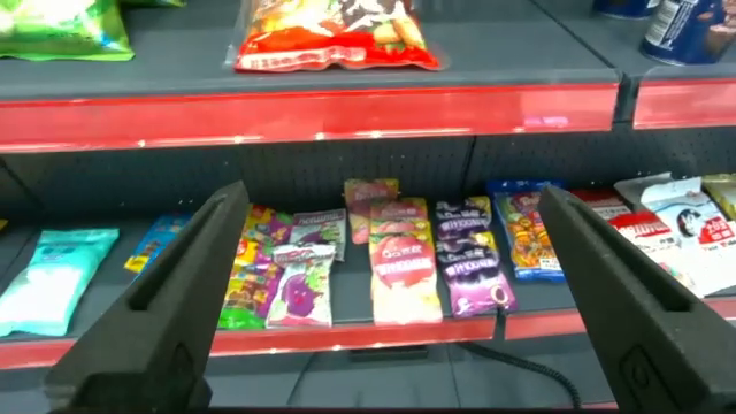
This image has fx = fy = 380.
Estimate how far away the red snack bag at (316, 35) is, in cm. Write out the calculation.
True size ≈ 15.2 cm
Edge pixels: (246, 35), (421, 35)
Apparent size = 421 − 246 = 175 px
Depth = focal length × true size ÷ apparent size = 380 × 15.2 ÷ 175 = 33.0 cm
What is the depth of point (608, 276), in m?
0.091
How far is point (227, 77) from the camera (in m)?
0.321
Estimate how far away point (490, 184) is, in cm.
78.3
